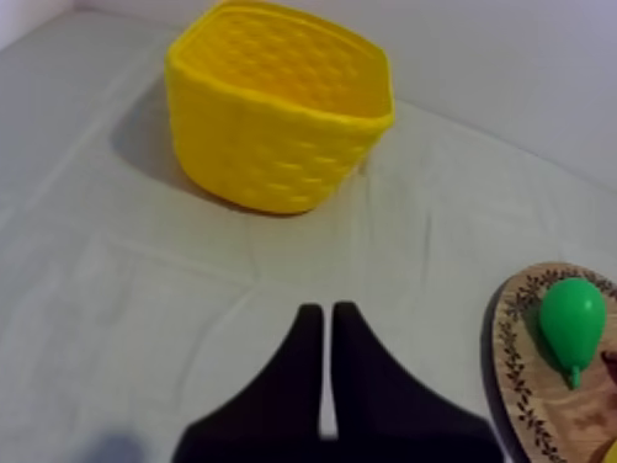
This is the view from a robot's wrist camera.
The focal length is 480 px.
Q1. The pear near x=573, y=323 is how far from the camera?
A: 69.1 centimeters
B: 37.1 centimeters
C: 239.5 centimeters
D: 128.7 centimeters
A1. B: 37.1 centimeters

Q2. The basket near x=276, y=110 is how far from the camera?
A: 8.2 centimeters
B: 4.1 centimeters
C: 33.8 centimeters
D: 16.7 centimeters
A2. C: 33.8 centimeters

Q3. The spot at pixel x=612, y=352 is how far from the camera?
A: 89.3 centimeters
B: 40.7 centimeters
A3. B: 40.7 centimeters

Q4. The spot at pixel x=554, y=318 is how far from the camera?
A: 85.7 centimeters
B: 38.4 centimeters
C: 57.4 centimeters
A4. B: 38.4 centimeters

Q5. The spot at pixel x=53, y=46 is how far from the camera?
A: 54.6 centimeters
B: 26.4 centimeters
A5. A: 54.6 centimeters

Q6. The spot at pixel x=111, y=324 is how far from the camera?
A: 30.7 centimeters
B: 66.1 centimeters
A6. A: 30.7 centimeters

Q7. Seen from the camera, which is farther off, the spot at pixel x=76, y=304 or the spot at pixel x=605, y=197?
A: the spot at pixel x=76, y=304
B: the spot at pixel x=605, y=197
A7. B: the spot at pixel x=605, y=197

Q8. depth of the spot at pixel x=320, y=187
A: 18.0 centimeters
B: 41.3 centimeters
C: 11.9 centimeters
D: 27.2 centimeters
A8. B: 41.3 centimeters

